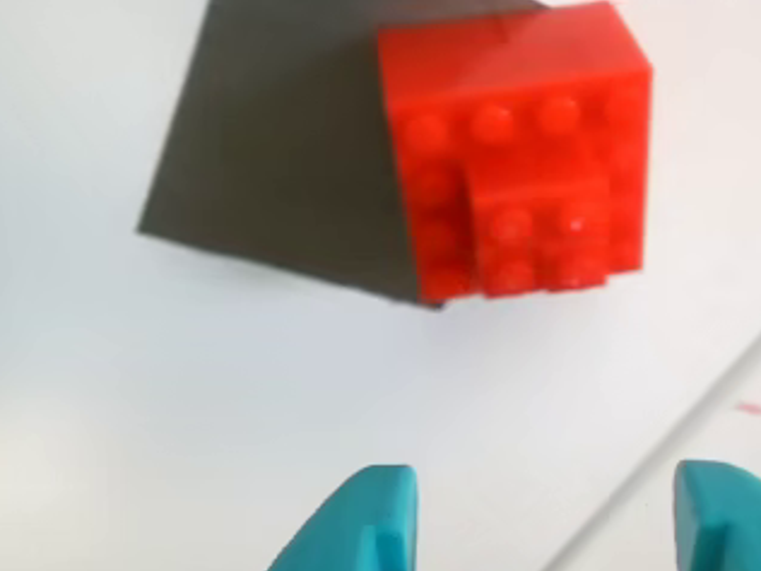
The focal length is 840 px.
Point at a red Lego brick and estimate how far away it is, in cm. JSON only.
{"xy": [516, 112], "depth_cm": 9.2}
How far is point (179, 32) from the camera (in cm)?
9.8
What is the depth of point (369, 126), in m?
0.109
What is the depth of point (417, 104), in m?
0.090
